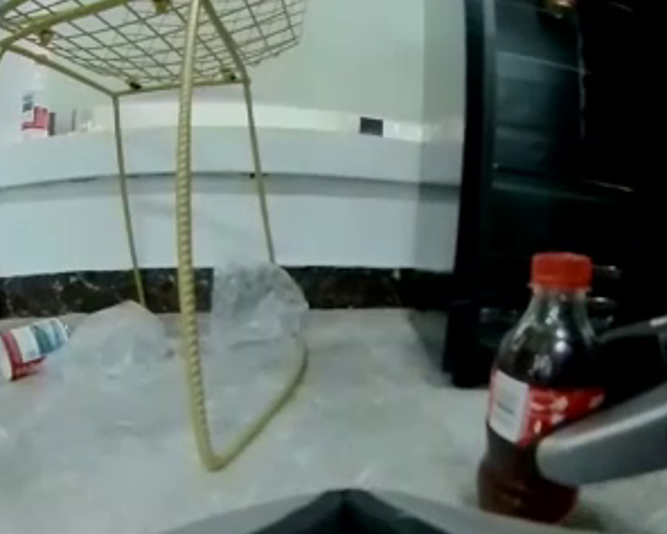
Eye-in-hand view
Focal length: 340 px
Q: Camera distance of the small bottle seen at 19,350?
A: 31.8 centimetres
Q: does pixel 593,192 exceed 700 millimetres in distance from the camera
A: No
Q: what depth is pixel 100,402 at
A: 29.2 centimetres
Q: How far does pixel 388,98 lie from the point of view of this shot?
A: 87.7 centimetres
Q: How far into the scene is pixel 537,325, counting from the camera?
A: 14.3 centimetres
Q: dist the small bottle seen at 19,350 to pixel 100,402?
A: 15.3 centimetres
